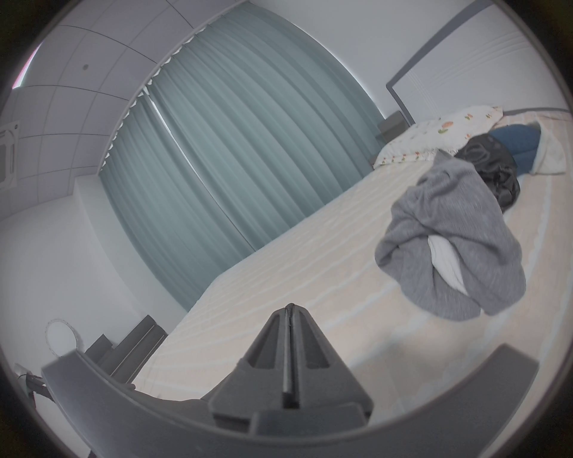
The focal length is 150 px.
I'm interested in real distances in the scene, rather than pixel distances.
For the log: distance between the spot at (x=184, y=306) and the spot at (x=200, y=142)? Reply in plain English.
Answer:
Measured in 3D, the distance from the spot at (x=184, y=306) to the spot at (x=200, y=142) is 2295 millimetres.
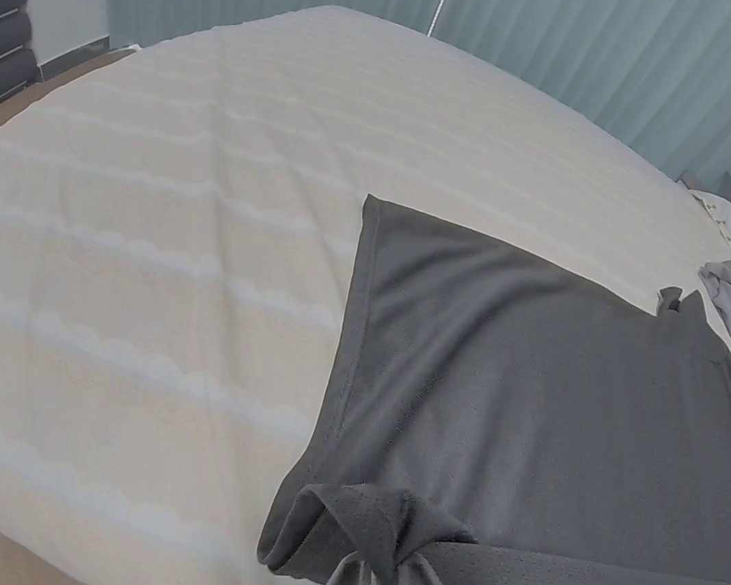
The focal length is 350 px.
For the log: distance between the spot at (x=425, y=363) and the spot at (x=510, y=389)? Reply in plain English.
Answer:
Measured in 3D, the distance from the spot at (x=425, y=363) to the spot at (x=510, y=389) is 69 millimetres.
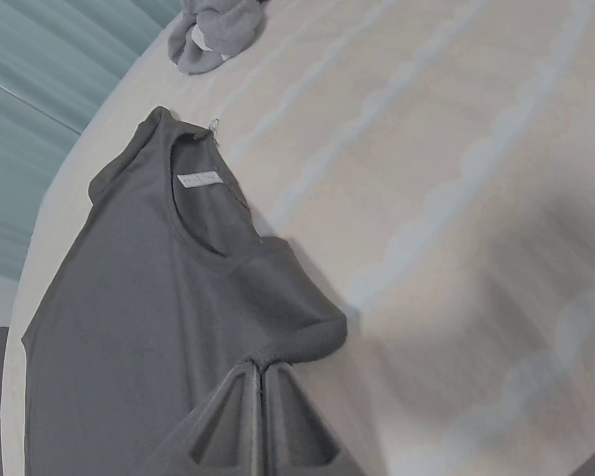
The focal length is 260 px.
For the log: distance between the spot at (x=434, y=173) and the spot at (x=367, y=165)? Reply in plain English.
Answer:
Measured in 3D, the distance from the spot at (x=434, y=173) to the spot at (x=367, y=165) is 38 millimetres.
